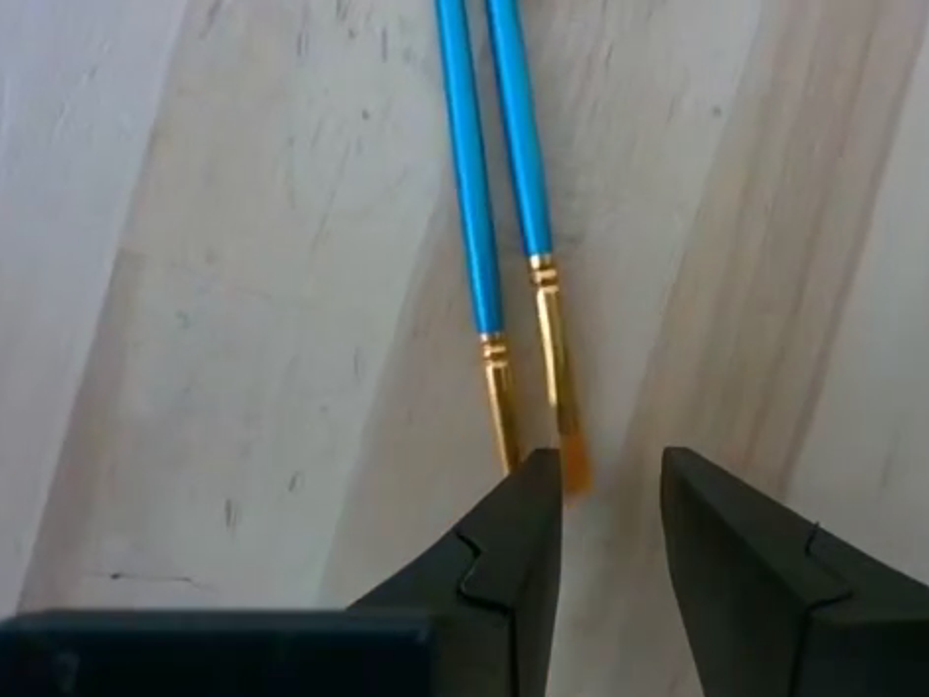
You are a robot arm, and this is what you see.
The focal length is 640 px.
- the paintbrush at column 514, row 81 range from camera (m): 0.10
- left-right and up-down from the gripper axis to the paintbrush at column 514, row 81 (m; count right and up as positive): [-0.02, 0.06]
